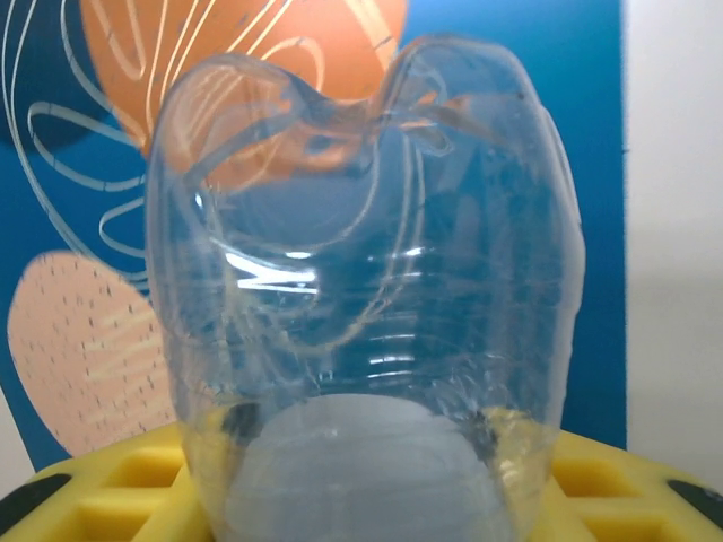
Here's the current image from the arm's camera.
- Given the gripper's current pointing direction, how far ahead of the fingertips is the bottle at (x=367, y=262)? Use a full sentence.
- The bottle at (x=367, y=262) lies ahead of the gripper tips, along the gripper axis, by 99 mm.
